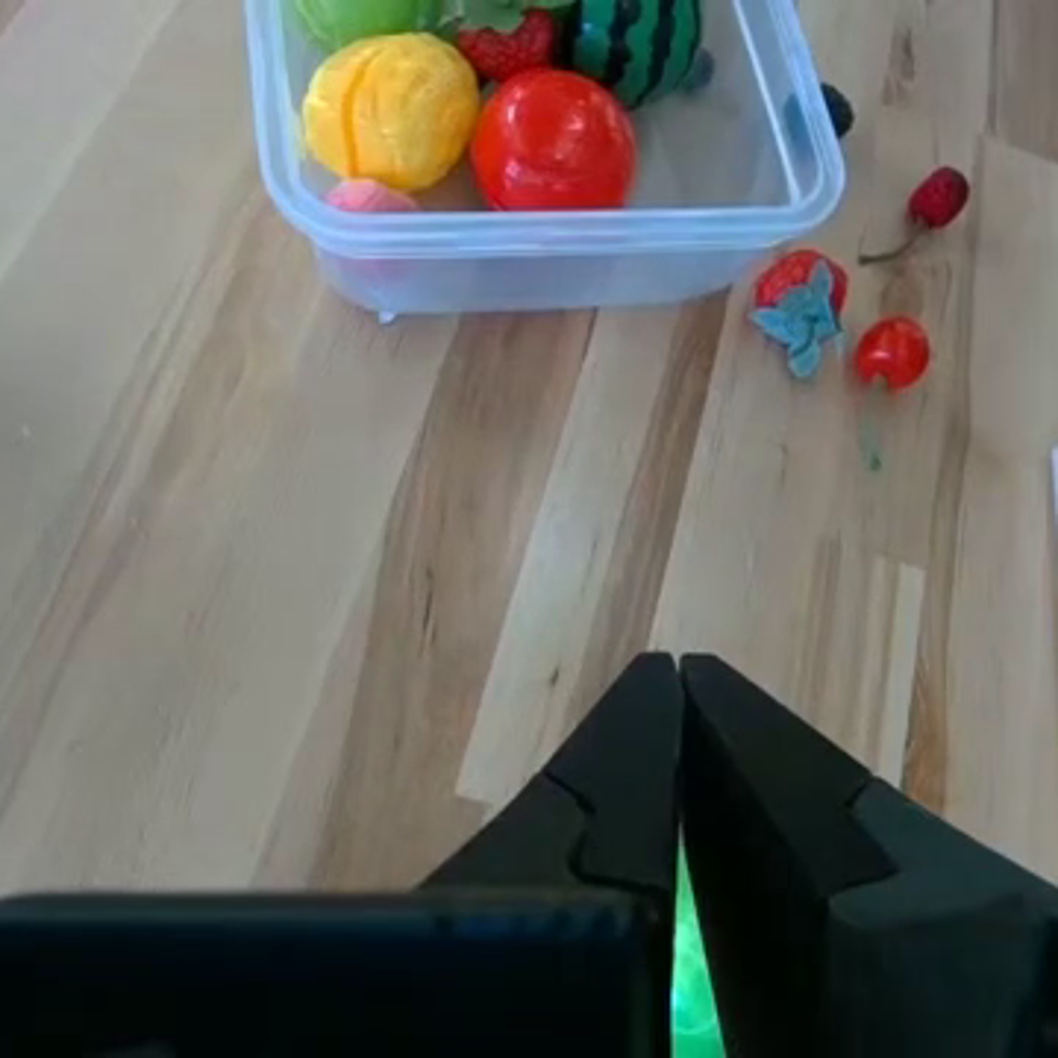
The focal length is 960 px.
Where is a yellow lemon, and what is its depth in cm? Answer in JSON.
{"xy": [395, 101], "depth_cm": 30.6}
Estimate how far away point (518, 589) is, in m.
0.29
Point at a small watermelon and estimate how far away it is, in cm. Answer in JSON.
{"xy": [621, 57], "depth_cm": 33.5}
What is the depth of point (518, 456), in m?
0.30
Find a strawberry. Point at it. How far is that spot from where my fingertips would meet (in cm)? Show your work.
Where the fingertips would meet: pixel (695, 703), depth ~ 11.0 cm
Strawberry: pixel (518, 48), depth ~ 32.6 cm
Ahead = object depth - fingertip depth = 32.6 - 11.0 = 21.6 cm
Right of the fingertips ~ -4.1 cm
Down from the fingertips ~ -18.7 cm
Distance = sqrt(ahead**2 + right**2 + down**2) = sqrt(21.6**2 + (-4.1)**2 + (-18.7)**2) = 28.9 cm
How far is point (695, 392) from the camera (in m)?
0.33
